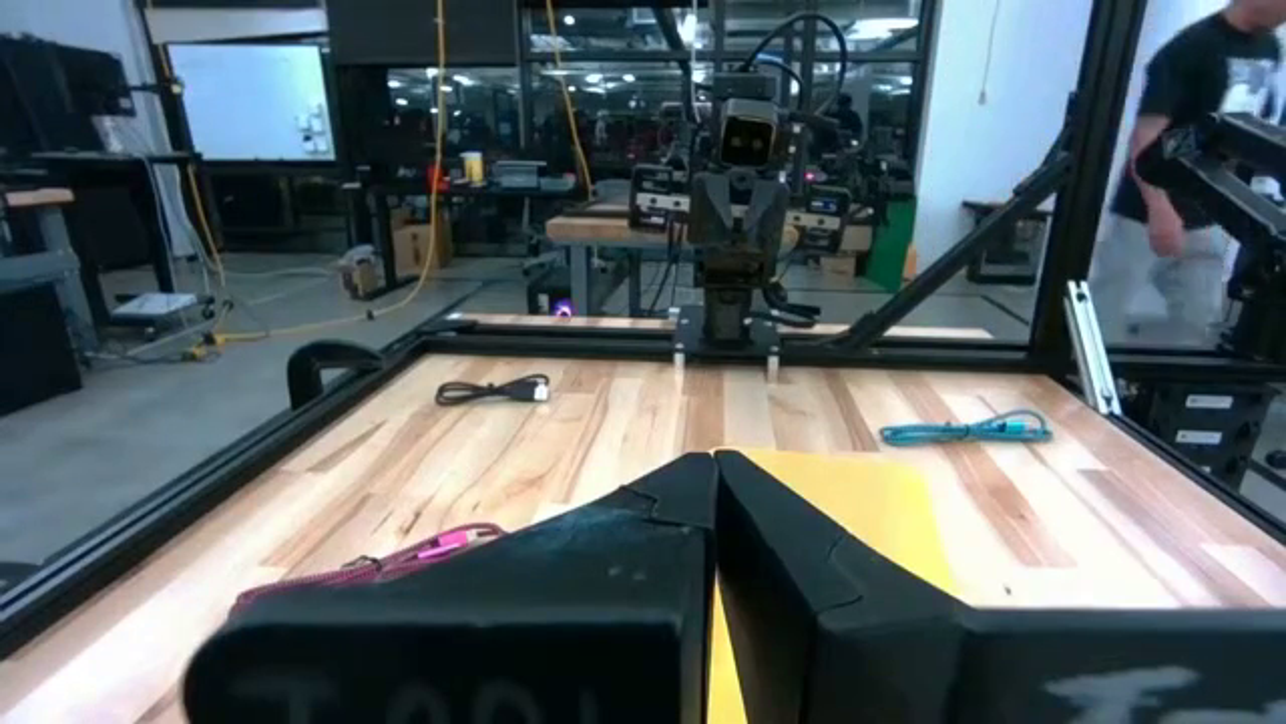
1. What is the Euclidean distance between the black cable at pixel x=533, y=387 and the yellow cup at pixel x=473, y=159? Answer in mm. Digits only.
4207
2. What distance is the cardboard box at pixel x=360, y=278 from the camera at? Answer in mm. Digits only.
4628
